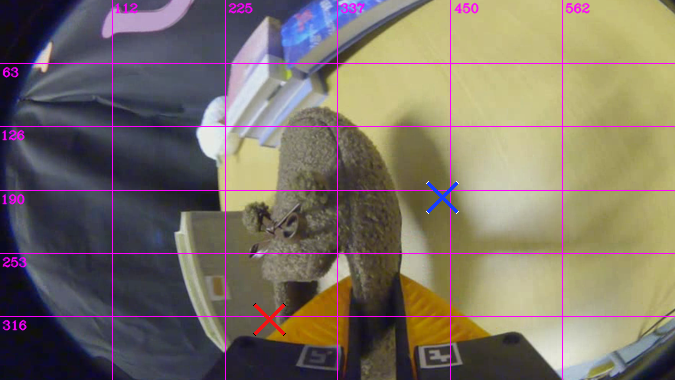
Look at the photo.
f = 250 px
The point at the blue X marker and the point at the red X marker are 13 in apart.
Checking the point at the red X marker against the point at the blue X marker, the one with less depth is the point at the blue X marker.
